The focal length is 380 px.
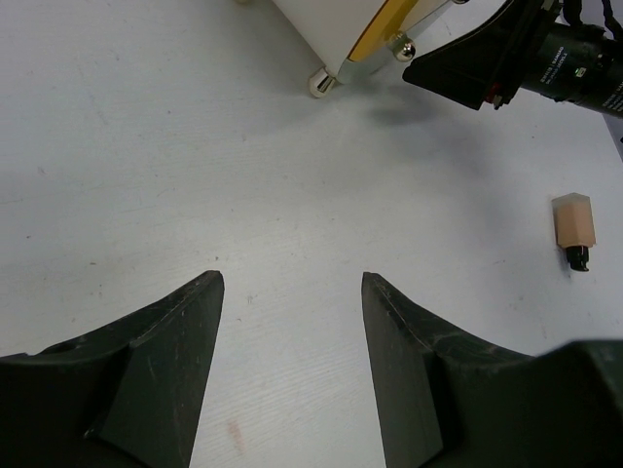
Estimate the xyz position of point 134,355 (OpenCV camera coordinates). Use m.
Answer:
(-0.034, 0.023, 0.075)

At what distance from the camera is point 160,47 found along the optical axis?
350 millimetres

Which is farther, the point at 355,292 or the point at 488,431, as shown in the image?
the point at 355,292

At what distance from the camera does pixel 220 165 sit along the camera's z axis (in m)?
0.348

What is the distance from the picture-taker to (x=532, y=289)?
1.525 ft

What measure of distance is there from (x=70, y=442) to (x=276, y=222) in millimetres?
300

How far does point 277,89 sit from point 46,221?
0.792 ft

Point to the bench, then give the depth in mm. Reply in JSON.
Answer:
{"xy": [195, 146], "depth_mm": 343}

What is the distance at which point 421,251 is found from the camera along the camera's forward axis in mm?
412

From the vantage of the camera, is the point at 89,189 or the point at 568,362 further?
the point at 89,189

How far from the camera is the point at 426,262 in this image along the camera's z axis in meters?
0.412

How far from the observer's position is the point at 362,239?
0.387 meters

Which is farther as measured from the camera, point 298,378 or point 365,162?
point 365,162

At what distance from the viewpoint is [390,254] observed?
39.7 cm

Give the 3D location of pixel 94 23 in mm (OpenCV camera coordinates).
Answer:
(-184, -188, 332)

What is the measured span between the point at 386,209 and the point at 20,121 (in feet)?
1.095

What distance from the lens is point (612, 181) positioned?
22.92 inches
